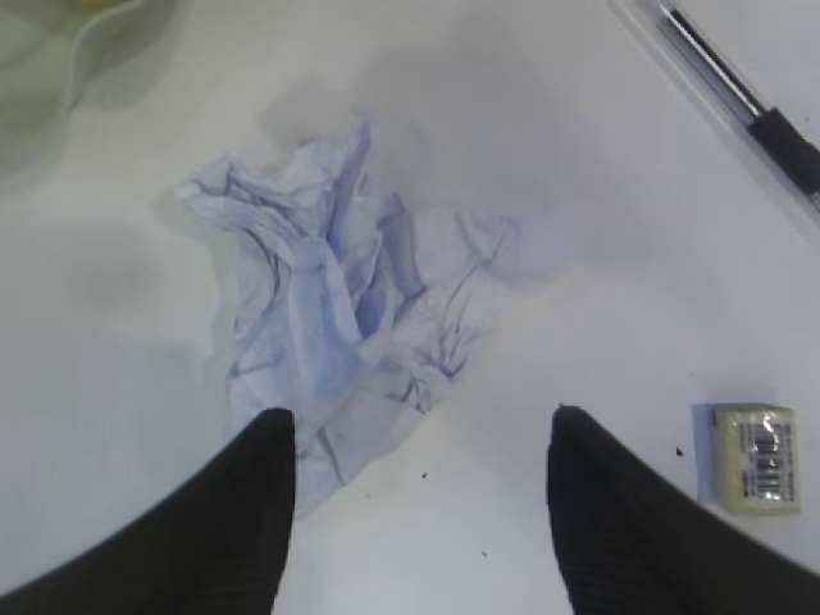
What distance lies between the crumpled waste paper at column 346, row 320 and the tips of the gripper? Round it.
2 inches
